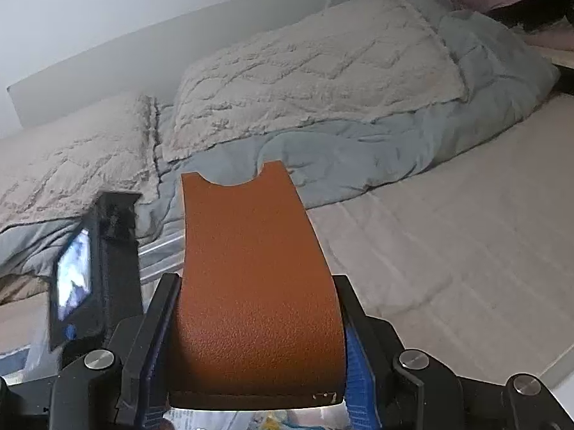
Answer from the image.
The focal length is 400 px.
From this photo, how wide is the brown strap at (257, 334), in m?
A grasp on the brown strap at (257, 334) requires a jaw opening of about 0.04 meters.
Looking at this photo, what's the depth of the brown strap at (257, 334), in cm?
From where the picture was taken, the brown strap at (257, 334) is about 9 centimeters away.
